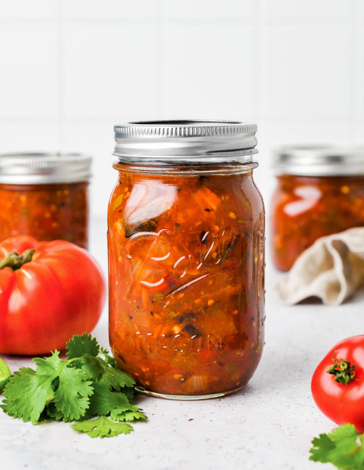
<question>Which is the longer object end to end, the silver metal lid @ (185, 141) or the glass mason jar @ (186, 258)?</question>
<answer>glass mason jar</answer>
<question>The silver metal lid @ (185, 141) is how far from the camera, in inches? A rough figure will do. Leave out the unit.</question>
<answer>19</answer>
<question>Can you estimate how wide the glass mason jar @ (186, 258) actually is, in inches? A rough figure will do. Leave out the unit.</question>
<answer>3</answer>
<question>Range to the glass mason jar @ (186, 258), in inches? A rough figure will do. Leave out the unit.</question>
<answer>19</answer>
